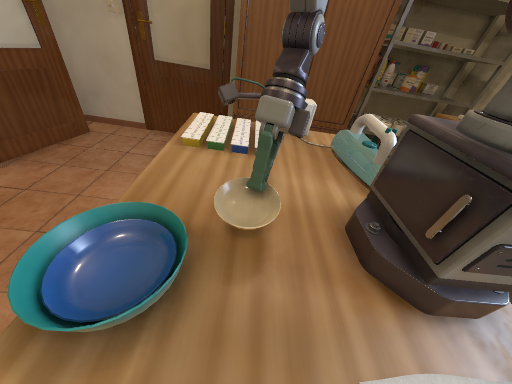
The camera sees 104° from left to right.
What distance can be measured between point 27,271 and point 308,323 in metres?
0.32

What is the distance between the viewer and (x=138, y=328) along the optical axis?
221 millimetres

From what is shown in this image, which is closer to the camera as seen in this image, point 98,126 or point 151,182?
point 151,182

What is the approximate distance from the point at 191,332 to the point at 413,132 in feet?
1.36

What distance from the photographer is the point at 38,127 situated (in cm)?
171.9

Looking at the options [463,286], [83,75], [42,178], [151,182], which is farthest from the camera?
[83,75]

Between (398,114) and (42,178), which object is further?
(398,114)

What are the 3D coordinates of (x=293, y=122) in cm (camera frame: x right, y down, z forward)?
(5.3, -9.9, 28.4)

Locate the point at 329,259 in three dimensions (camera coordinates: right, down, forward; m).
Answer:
(0.123, 0.113, 0.334)

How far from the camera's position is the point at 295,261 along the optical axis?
32.1 cm

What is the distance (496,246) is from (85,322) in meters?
0.44

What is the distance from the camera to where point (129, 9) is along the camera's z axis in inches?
69.32

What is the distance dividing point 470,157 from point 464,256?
112mm

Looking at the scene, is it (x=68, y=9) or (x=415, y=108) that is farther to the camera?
(x=415, y=108)

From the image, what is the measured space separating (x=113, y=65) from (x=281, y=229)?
8.587 ft

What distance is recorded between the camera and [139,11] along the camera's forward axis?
5.801 ft

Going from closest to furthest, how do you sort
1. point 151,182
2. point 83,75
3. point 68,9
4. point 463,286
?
point 463,286
point 151,182
point 68,9
point 83,75

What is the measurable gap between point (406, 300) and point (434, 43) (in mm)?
2500

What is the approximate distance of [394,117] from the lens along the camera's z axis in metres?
2.32

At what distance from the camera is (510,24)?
0.21 m

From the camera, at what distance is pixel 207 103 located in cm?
223.3

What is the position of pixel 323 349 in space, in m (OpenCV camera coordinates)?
(0.079, 0.183, 0.232)

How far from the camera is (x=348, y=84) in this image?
1685 millimetres
